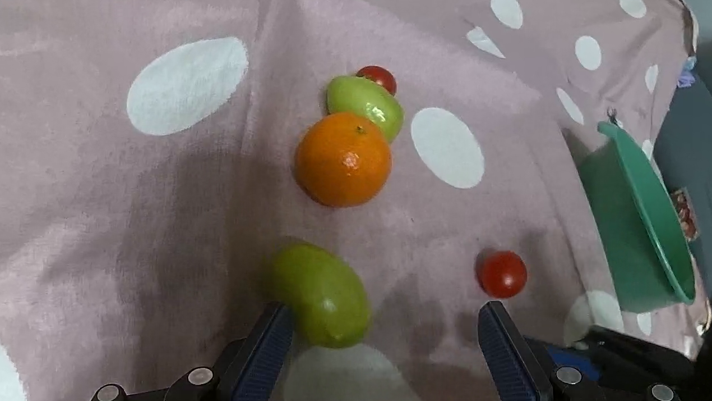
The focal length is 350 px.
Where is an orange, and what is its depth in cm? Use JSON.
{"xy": [342, 158], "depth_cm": 14.8}
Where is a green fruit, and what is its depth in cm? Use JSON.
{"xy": [324, 292], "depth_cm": 12.3}
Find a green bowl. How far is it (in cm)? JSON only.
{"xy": [645, 244], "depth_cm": 22.5}
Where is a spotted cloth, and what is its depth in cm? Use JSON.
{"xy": [140, 51], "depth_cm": 14.2}
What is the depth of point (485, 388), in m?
0.17
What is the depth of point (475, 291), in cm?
20.2
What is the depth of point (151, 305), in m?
0.10
